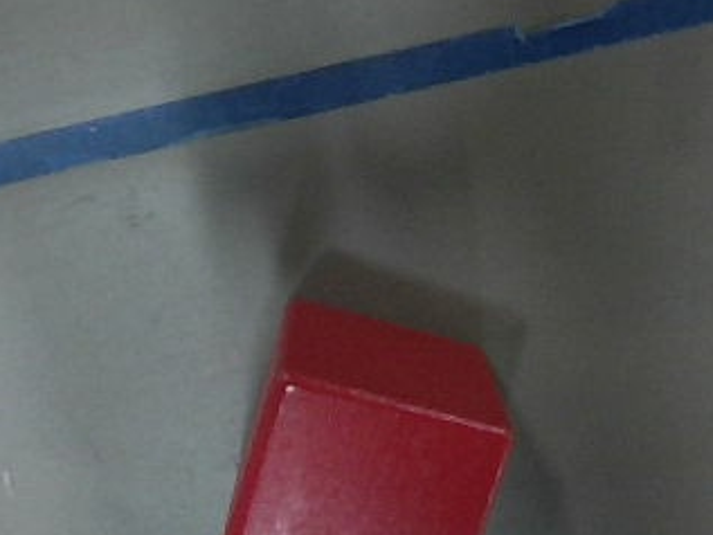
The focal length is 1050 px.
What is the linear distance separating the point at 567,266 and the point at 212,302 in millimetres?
85

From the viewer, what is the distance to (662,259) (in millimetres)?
248

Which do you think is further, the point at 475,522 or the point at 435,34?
the point at 435,34

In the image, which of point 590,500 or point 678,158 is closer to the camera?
point 678,158

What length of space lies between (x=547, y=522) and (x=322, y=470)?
0.265ft

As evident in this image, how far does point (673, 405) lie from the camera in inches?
10.15

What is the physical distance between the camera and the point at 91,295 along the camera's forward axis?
0.25m

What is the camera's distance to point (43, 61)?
23.7 centimetres

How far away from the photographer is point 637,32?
9.25 inches

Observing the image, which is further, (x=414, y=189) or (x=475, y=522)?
(x=414, y=189)

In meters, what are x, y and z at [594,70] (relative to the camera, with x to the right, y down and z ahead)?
(0.054, -0.045, 0.237)

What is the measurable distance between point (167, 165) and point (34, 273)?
0.135 feet

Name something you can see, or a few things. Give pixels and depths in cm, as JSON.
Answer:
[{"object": "red block", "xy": [365, 500], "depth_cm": 21.3}]

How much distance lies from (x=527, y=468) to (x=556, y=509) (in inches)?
0.53

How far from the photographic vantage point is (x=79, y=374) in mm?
256

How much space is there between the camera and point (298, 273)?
0.25 m

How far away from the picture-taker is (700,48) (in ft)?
0.77

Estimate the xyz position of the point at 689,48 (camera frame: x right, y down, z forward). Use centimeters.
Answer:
(7.5, -5.0, 23.6)
